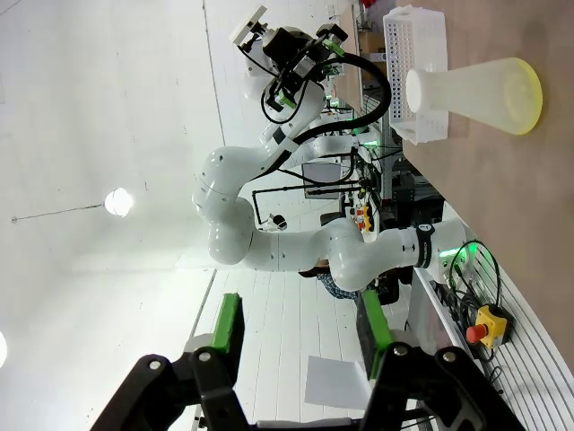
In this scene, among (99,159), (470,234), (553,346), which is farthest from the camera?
(99,159)

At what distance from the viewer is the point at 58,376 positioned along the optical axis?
229.4 centimetres

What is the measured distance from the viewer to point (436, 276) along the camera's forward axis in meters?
0.855

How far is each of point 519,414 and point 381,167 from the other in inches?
61.57

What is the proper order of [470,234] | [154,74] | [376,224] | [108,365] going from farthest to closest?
[154,74]
[108,365]
[376,224]
[470,234]

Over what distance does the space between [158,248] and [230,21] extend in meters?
3.364

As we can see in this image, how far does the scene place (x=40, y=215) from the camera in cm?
363.9

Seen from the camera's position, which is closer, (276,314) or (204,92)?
(276,314)

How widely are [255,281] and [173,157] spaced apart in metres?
2.400

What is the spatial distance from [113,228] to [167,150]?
176.4 centimetres

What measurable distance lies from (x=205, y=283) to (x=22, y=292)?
8.508 feet

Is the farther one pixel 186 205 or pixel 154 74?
pixel 186 205

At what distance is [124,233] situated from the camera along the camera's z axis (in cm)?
487.8

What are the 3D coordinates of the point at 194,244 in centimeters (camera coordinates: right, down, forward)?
(-134.4, 33.5, 445.1)

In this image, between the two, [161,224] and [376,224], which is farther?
[161,224]

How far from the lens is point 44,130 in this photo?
360.6cm

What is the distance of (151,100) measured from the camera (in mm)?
4208

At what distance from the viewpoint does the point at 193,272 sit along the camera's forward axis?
12.646 ft

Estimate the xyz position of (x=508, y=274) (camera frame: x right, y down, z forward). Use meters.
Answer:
(0.342, 0.083, 0.420)

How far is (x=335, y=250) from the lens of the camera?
2.768 feet

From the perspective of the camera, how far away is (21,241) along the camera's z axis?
10.614 ft

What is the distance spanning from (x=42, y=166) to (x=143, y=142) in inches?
64.01

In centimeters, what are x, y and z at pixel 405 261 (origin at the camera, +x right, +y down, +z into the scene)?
(31.9, 11.1, 84.5)
